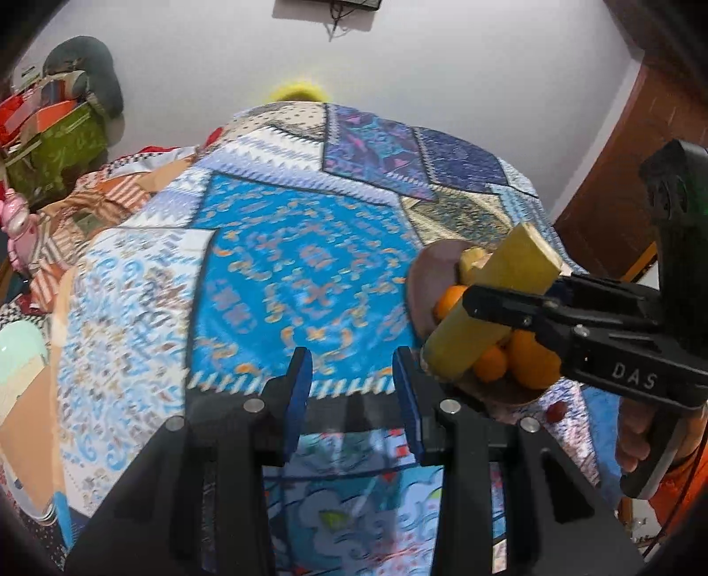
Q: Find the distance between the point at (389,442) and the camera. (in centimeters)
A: 15.9 centimeters.
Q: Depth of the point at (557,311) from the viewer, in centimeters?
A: 9.0 centimeters.
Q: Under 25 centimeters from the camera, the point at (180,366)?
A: Yes.
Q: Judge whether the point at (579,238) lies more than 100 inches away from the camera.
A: No.
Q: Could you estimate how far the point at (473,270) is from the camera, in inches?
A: 9.8 inches.
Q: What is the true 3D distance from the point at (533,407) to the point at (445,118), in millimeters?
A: 1398 millimeters.
